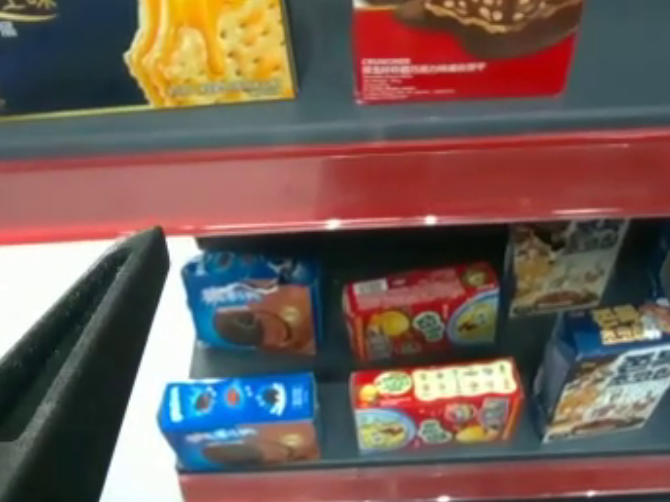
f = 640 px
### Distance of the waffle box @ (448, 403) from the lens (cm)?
55.7 cm

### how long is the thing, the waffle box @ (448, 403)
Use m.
0.147 m

